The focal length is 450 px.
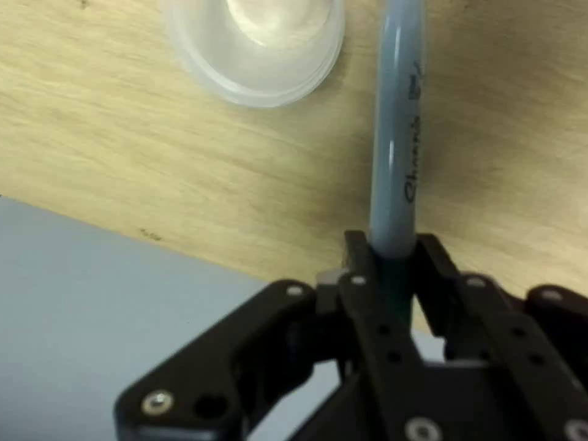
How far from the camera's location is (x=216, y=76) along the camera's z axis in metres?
0.314

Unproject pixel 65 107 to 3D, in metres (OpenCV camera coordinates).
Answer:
(-0.218, -0.108, 0.433)

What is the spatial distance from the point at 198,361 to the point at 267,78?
0.894 feet

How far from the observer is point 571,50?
0.321m

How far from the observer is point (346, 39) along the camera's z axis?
34.6 centimetres

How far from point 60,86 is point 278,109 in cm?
20.6

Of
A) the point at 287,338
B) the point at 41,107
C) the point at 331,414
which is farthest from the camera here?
the point at 41,107

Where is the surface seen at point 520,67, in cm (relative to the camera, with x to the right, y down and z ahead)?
(16.9, -11.4, 33.5)

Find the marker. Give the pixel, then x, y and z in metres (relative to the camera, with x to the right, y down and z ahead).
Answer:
(396,128), at (0.033, -0.029, 0.143)

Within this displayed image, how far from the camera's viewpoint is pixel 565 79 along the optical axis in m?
0.334

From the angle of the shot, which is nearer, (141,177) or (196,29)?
(196,29)

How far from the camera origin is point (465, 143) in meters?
0.379

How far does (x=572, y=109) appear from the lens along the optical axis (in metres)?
0.346

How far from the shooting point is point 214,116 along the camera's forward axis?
409 millimetres

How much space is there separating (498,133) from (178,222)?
327 millimetres

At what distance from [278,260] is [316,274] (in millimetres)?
44

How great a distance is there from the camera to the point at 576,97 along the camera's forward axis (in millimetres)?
340

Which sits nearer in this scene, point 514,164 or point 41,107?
point 514,164
